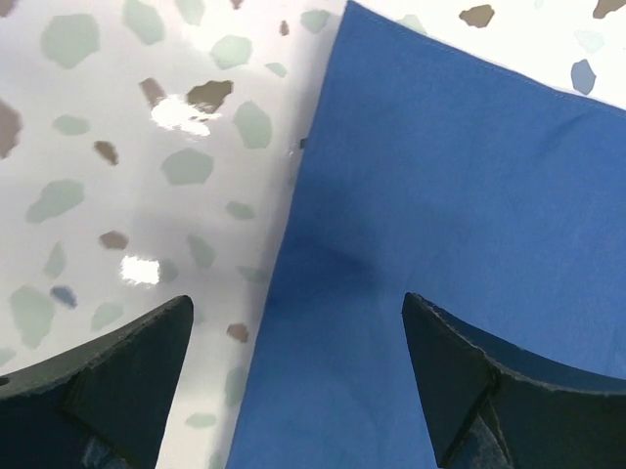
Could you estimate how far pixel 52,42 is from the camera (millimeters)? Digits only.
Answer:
135
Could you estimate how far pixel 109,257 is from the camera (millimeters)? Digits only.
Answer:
156
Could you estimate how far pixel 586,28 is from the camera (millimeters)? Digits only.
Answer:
166
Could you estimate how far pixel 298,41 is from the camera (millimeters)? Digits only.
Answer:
148
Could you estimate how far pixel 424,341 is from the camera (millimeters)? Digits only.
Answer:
122
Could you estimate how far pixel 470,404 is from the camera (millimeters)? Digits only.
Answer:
87
